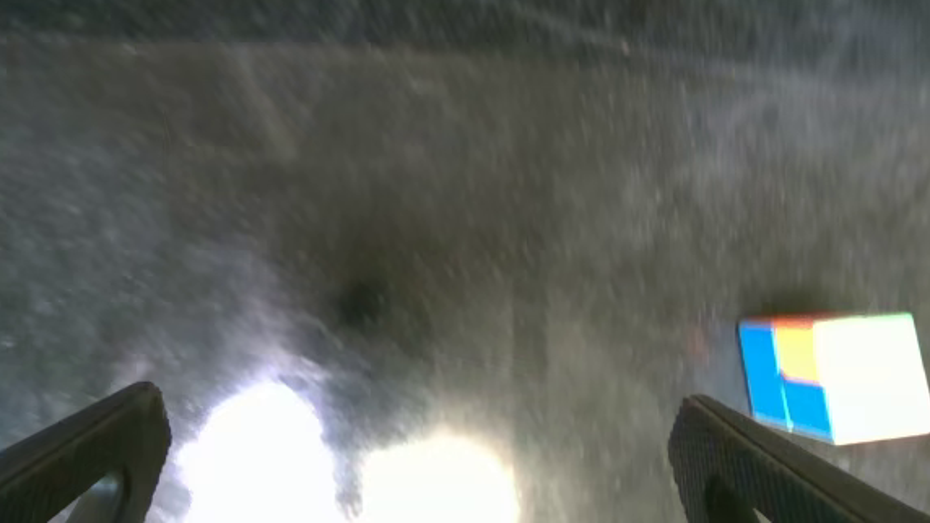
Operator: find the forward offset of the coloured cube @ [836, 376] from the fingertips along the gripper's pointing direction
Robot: around 4.4 inches
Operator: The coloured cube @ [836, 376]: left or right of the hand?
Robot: right
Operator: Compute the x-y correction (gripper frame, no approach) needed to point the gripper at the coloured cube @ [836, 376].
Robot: 7.3 inches right and 3.6 inches down
